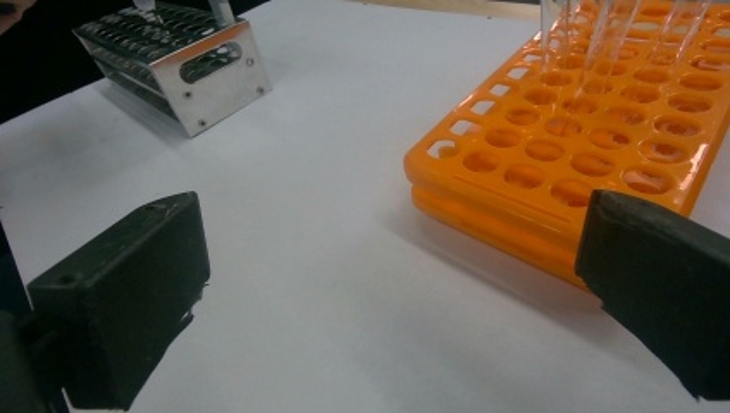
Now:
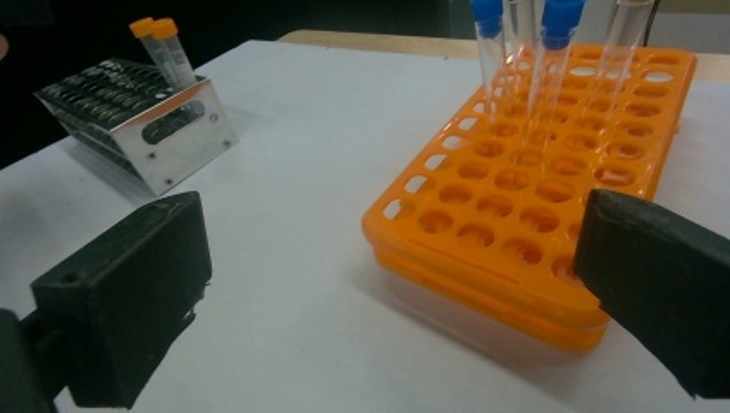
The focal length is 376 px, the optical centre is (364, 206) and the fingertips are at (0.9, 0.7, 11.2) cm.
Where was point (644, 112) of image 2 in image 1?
[712, 66]
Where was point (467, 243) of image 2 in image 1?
[515, 183]
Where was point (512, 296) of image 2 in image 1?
[560, 235]
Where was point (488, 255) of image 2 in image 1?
[537, 195]
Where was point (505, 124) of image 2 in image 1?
[558, 74]
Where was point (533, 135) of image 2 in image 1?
[589, 86]
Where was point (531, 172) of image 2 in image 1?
[584, 120]
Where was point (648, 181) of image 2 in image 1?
[713, 134]
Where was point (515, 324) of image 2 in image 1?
[556, 269]
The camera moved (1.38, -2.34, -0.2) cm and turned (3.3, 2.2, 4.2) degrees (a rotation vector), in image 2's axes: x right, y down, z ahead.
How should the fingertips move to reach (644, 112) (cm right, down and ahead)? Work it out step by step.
Same point in image 1: (712, 66)
Lens distortion: small
Without the rotation = (712, 66) rotated by (-3.3, -2.2, -4.2) degrees = (670, 71)
Shift in y = 71 - 112 = -41 px
Pixels from centre = 71 - 206 = -135 px
Depth = (focal length × move down - pixels from centre × move ahead) / shift = (376 × (-2.34) - (-135) × (-0.2)) / (-41) = (-879.84 - 27) / (-41) = -906.84 / (-41) = 22.1 cm
Right of the camera ≈ 16.7 cm
Down from the camera ≈ -5.6 cm
From the fingertips = (right, down, depth) - fingertips = (16.7, -5.6, 22.1) - (0.9, 0.7, 11.2) = (15.8, -6.3, 10.9) cm
If I closed now, would that point be between the fingertips? no
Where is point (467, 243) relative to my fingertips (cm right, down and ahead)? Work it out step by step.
Same point in image 1: (515, 183)
Lens distortion: small
Without the rotation = (515, 183) rotated by (-3.3, -2.2, -4.2) degrees = (497, 195)
Shift in y = 195 - 243 = -48 px
Pixels from centre = 195 - 206 = -11 px
Depth = (focal length × move down - pixels from centre × move ahead) / shift = (376 × (-2.34) - (-11) × (-0.2)) / (-48) = (-879.84 - 2.2) / (-48) = -882.04 / (-48) = 18.4 cm
Right of the camera = (x - centre x) × depth / focal length = (467 - 364) × 18.4 / 376 = 5.0 cm
Down from the camera = (y - centre y) × depth / focal length = (243 - 206) × 18.4 / 376 = 1.8 cm
From the fingertips = (right, down, depth) - fingertips = (5.0, 1.8, 18.4) - (0.9, 0.7, 11.2) = (4.1, 1.1, 7.2) cm
If I closed now, would that point be between the fingertips? no
